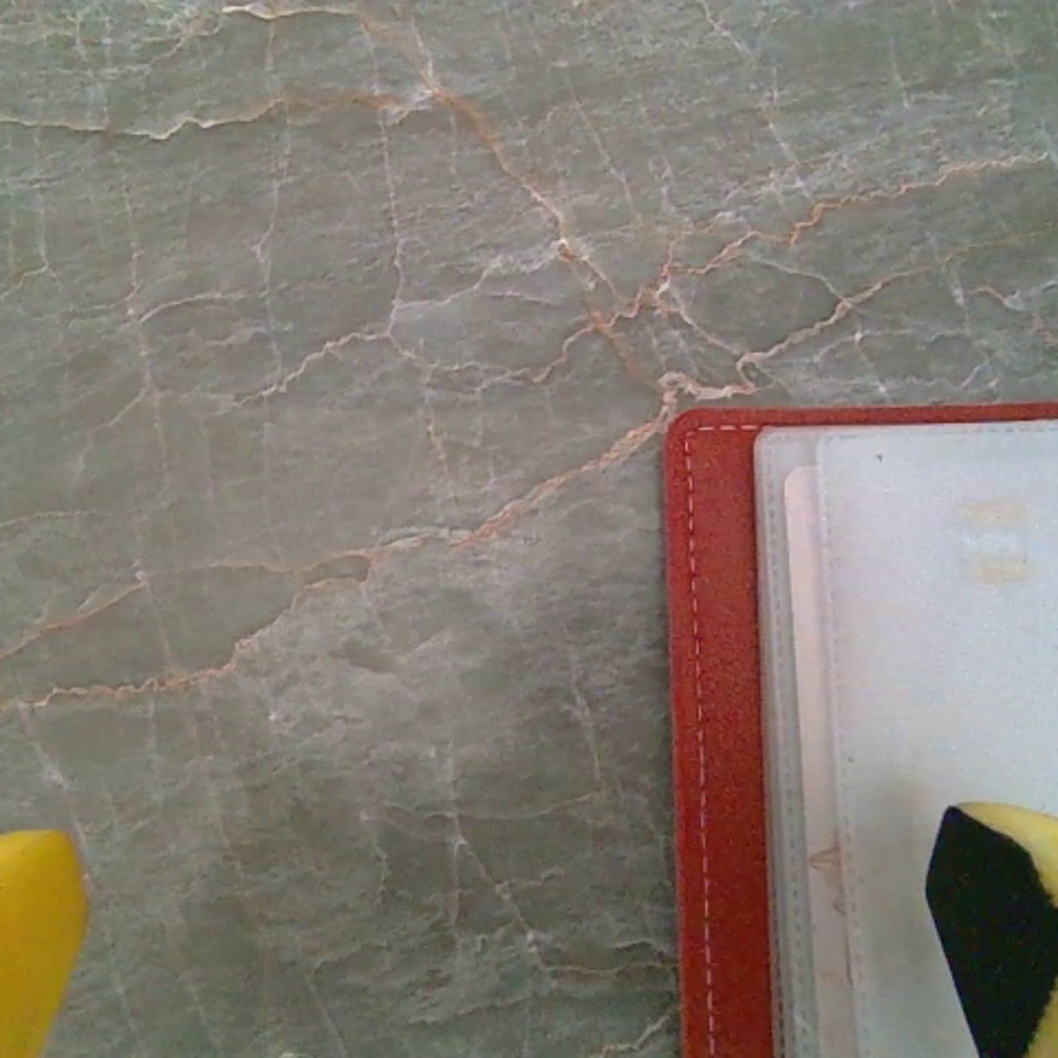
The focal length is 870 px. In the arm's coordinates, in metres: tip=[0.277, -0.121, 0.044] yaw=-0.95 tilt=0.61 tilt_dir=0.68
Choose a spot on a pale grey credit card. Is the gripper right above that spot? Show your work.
Pale grey credit card: at (1010, 638)
Spot straight below the gripper: (516, 803)
Error right in the image ≈ 0.072 m
Error up in the image ≈ 0.023 m
Image right, in the arm's axes = (cos(yaw), sin(yaw)) = (cos(-0.95), sin(-0.95)) = (0.582, -0.813)
Image up, in the arm's axes = (-sin(yaw), cos(yaw)) = (0.813, 0.582)
Move = error right · image right + error up · image up = 0.072 · (0.582, -0.813) + 0.023 · (0.813, 0.582) = (0.061, -0.045) m
Target = tip + move = (0.277, -0.121) + (0.061, -0.045) = (0.338, -0.166) m
Length of the move = √(0.061² + (-0.045)²) = 0.076 m
Lined up (within 0.02 m)? 0.076 ≥ 0.02, so no
